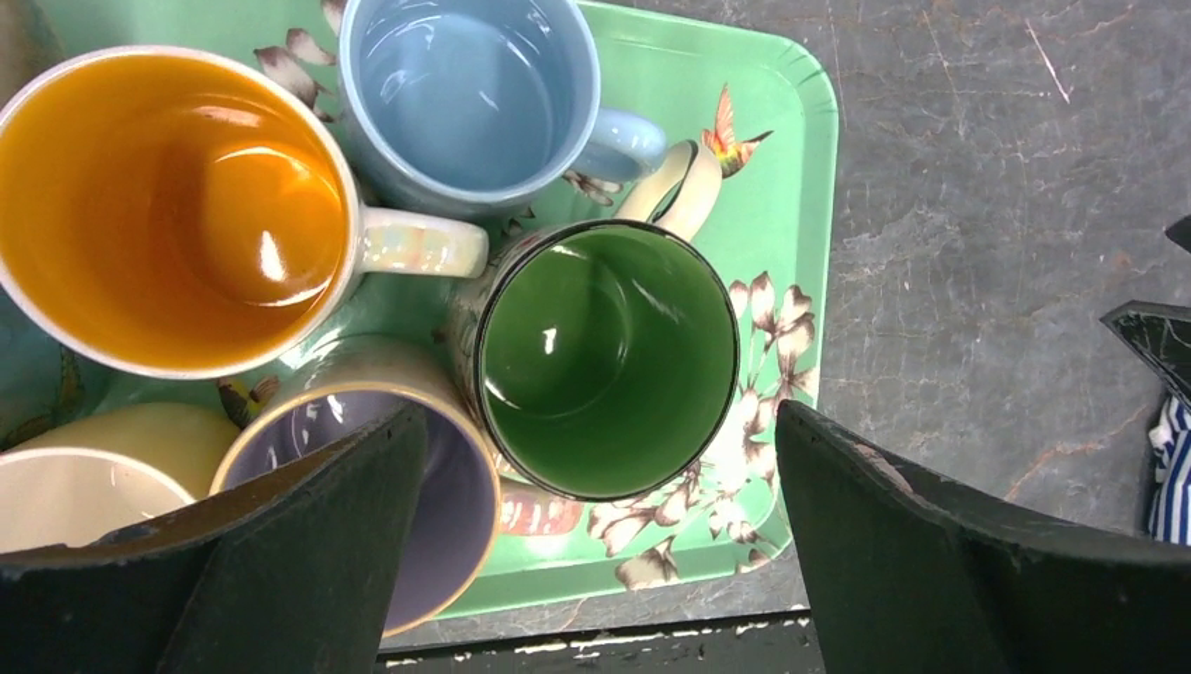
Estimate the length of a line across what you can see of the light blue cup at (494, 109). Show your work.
True size ≈ 10.2 cm
Opposite edges: (343, 109), (621, 109)
Size in pixels = 621 − 343 = 278 px
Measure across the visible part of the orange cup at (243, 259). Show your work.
True size ≈ 8.2 cm
Opposite edges: (243, 65), (243, 369)
Size in pixels = 369 − 65 = 304 px
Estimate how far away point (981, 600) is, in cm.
6.8
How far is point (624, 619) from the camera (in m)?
0.364
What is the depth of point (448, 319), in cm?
29.1
